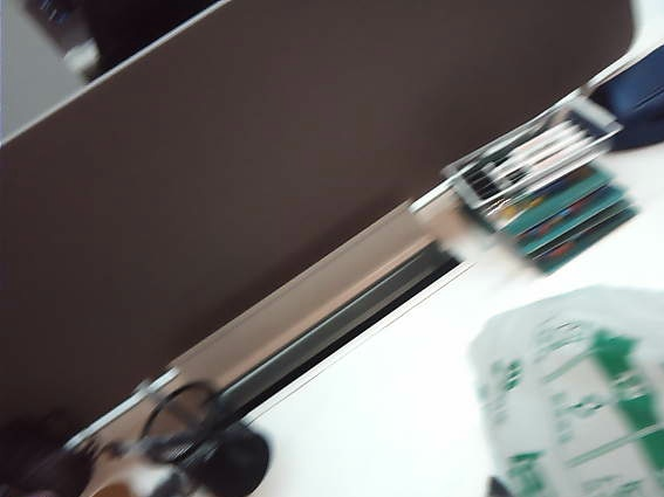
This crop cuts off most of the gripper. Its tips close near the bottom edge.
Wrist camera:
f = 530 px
Q1. Would the hand remain short of the green-printed bag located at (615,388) following a 0.3 metres forward move along its axis?
A1. no

Q2. With respect to the gripper, is the green-printed bag located on the left or on the right?
A2. right

